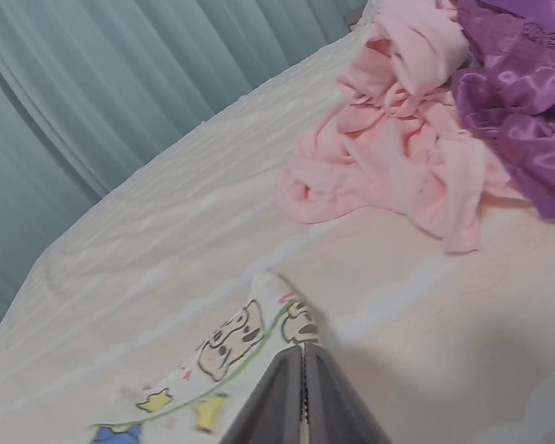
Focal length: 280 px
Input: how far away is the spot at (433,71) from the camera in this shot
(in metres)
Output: 0.156 m.
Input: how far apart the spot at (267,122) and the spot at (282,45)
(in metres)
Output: 0.898 m.
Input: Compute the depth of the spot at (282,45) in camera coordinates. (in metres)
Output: 1.110 m.
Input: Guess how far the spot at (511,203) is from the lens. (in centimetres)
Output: 11.7 cm.
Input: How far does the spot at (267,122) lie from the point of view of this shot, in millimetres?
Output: 453 mm.
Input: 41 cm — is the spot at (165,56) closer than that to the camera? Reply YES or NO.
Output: NO.
